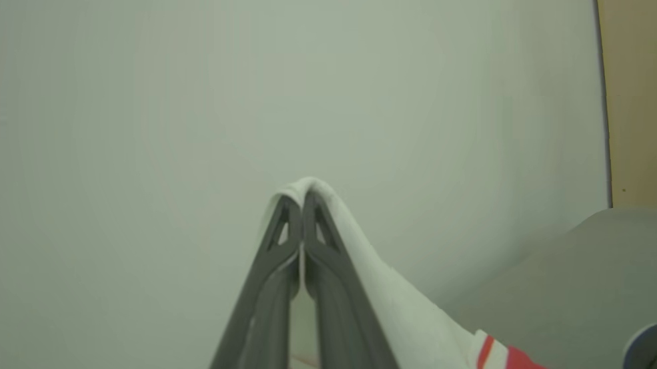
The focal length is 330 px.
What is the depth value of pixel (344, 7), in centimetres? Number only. 72.3
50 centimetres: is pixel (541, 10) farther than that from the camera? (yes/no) Yes.
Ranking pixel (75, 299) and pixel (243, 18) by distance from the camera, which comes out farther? pixel (243, 18)
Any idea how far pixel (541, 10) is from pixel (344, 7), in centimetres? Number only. 73.4
